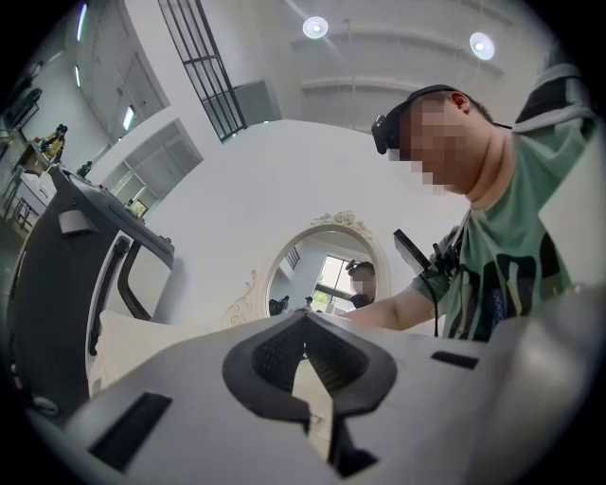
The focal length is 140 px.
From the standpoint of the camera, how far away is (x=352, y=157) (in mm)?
1053

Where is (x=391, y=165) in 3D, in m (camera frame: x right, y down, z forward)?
(0.702, -0.603, 0.934)

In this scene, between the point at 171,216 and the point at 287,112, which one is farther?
the point at 287,112

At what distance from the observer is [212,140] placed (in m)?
1.832

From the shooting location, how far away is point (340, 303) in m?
0.565

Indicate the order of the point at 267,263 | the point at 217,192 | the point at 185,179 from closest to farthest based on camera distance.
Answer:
the point at 267,263 < the point at 217,192 < the point at 185,179

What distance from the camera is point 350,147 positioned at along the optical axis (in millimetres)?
1162

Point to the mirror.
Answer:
[322,276]

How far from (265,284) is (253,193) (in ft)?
2.319

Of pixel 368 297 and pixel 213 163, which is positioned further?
pixel 213 163

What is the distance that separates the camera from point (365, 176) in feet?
2.932

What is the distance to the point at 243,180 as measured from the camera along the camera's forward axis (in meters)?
1.143

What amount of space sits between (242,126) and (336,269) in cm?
334.0

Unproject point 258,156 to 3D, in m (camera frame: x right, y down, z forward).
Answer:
(-0.471, -0.918, 1.368)

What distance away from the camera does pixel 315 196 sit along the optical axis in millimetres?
860

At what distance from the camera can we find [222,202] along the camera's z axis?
1.037 meters

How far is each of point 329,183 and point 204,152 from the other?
2.211 metres

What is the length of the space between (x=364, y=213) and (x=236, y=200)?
89.3 centimetres
